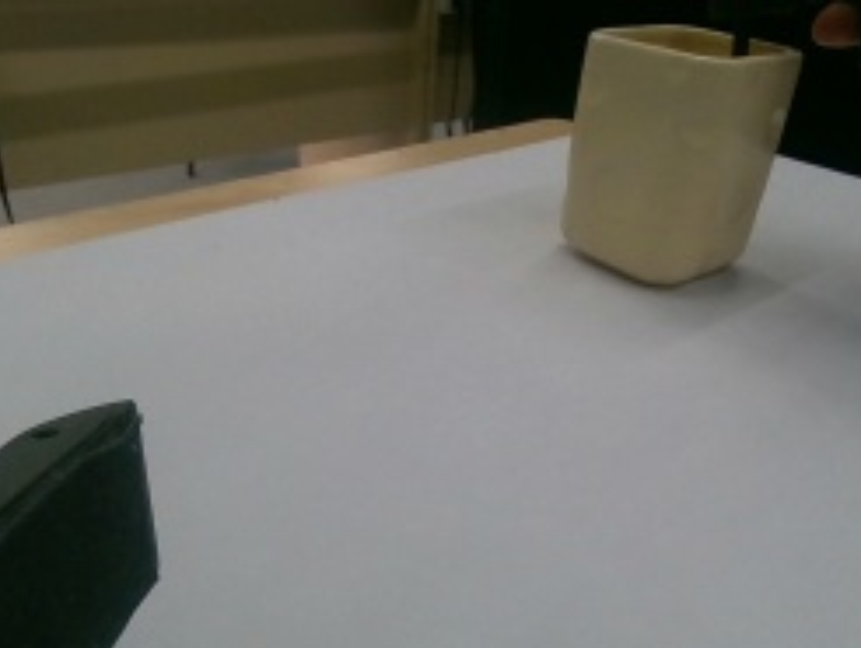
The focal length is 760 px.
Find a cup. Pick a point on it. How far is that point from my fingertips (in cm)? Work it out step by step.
Where the fingertips would meet: pixel (515, 434), depth ≈ 11.2 cm
Cup: pixel (680, 103), depth ≈ 33.9 cm
Ahead = object depth − fingertip depth = 33.9 − 11.2 = 22.7 cm
Right of the fingertips ≈ 9.4 cm
Down from the fingertips ≈ -14.4 cm
Total distance = √(ahead² + right² + down²) = √(22.7² + 9.4² + (-14.4)²) = 28.5 cm
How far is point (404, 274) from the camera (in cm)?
38.9
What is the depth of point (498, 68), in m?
1.528
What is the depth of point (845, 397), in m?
0.318
